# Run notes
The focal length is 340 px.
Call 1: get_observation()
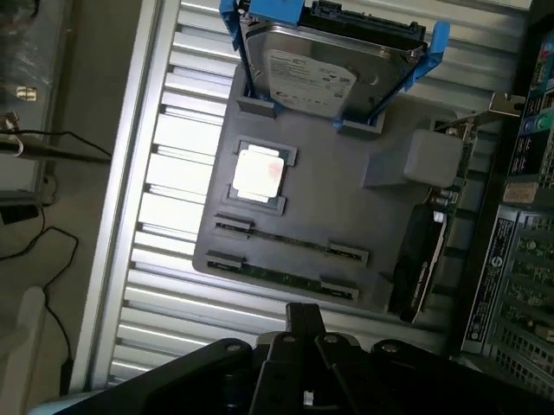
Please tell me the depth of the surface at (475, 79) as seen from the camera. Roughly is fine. approximately 32 cm
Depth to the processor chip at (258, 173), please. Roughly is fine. approximately 31 cm
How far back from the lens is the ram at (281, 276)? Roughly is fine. approximately 33 cm
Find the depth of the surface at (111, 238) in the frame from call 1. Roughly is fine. approximately 34 cm
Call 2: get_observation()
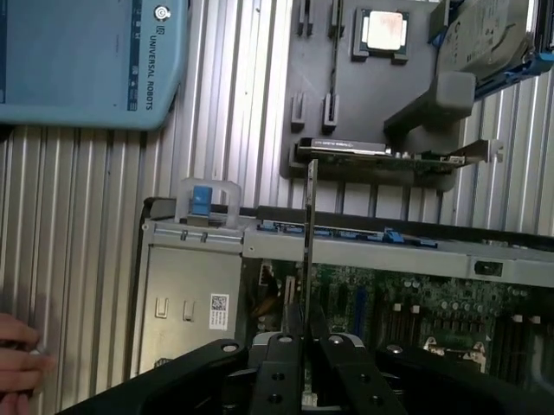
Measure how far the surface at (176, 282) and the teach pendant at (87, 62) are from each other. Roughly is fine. approximately 29 cm
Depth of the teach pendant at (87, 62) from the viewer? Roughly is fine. approximately 37 cm
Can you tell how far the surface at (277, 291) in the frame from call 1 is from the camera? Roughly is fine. approximately 34 cm
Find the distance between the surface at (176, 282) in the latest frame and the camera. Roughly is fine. approximately 24 cm
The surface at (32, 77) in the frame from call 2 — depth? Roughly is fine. approximately 37 cm
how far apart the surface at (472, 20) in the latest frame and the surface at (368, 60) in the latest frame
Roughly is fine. approximately 11 cm
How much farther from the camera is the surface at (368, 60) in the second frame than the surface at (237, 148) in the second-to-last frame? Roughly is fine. 8 cm
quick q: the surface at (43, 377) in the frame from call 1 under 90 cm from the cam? no
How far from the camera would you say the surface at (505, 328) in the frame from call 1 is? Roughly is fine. approximately 29 cm
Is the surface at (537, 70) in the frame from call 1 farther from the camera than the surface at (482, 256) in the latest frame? yes
